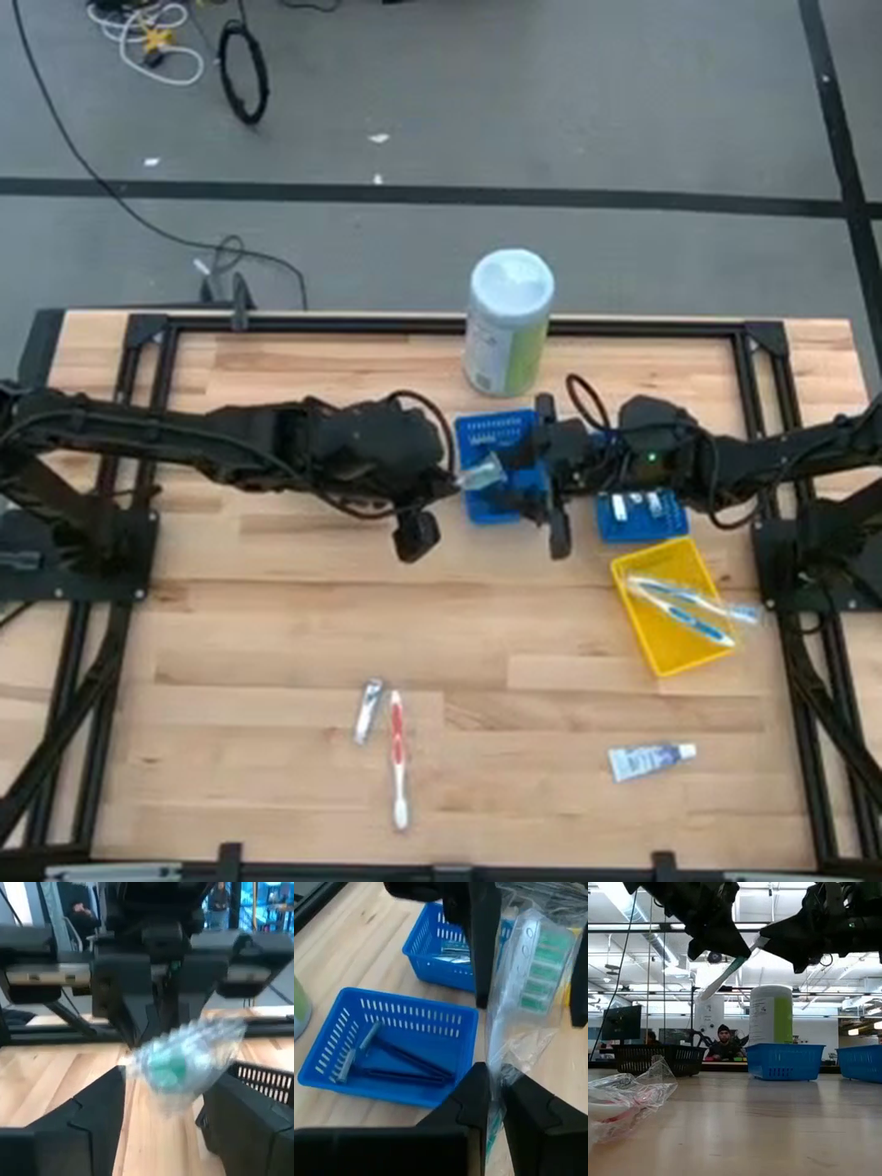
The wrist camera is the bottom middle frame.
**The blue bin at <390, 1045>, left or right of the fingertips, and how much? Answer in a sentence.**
The left/right displacement of the blue bin at <390, 1045> relative to the tool tip is 10.5 centimetres to the left.

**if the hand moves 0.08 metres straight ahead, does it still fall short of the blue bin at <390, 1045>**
yes

